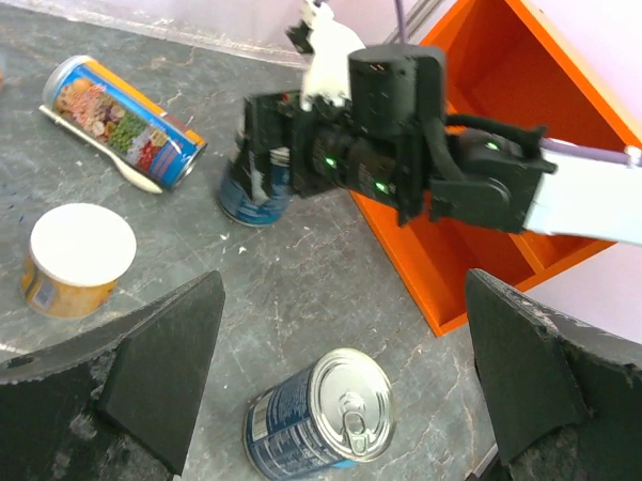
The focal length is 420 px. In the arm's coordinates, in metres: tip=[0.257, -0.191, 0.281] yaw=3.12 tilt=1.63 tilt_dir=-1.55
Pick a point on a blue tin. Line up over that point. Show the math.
Blue tin: at (250, 213)
Where the gripper would land: (132, 455)
Offset right in the image ≈ 0.041 m
Offset up in the image ≈ 0.252 m
Image right, in the arm's axes = (cos(yaw), sin(yaw)) = (cos(3.12), sin(3.12)) = (-1.000, 0.022)
Image up, in the arm's axes = (-sin(yaw), cos(yaw)) = (-0.022, -1.000)
Move = offset right × image right + offset up × image up = 0.041 × (-1.000, 0.022) + 0.252 × (-0.022, -1.000) = (-0.047, -0.251) m
Target = tip + move = (0.257, -0.191) + (-0.047, -0.251) = (0.210, -0.442) m
Distance to move = √((-0.047)² + (-0.251)²) = 0.255 m
Lined up before moving (within 0.02 m)? 0.255 ≥ 0.02, so no
